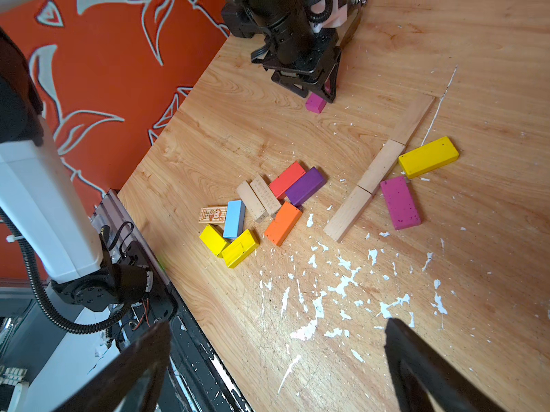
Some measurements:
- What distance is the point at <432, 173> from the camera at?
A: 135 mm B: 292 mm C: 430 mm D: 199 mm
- B
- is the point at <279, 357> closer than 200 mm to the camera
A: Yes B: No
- B
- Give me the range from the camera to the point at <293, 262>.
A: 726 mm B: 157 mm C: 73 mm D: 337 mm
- D
